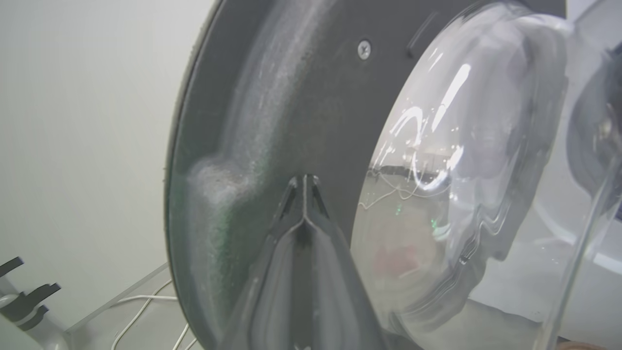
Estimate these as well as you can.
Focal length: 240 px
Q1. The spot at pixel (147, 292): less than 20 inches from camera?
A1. No

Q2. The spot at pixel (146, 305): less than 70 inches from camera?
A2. Yes

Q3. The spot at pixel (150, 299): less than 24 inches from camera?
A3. No

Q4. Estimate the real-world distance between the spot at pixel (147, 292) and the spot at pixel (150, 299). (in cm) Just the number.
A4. 3.0

